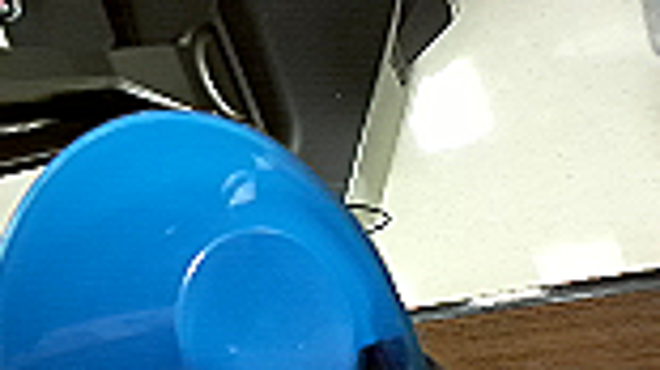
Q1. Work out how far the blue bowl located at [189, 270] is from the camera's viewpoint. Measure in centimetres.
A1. Estimated at 18 cm.

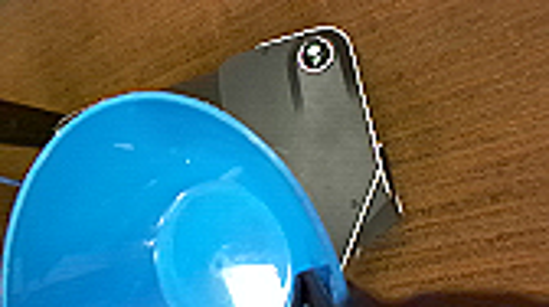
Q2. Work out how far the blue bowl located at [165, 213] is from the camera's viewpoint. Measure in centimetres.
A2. Estimated at 20 cm.

